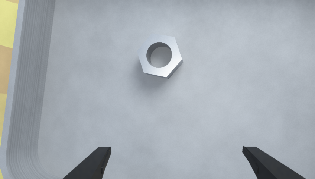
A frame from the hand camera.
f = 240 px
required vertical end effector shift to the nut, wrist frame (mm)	up by 57
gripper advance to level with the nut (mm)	92
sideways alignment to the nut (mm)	left by 21
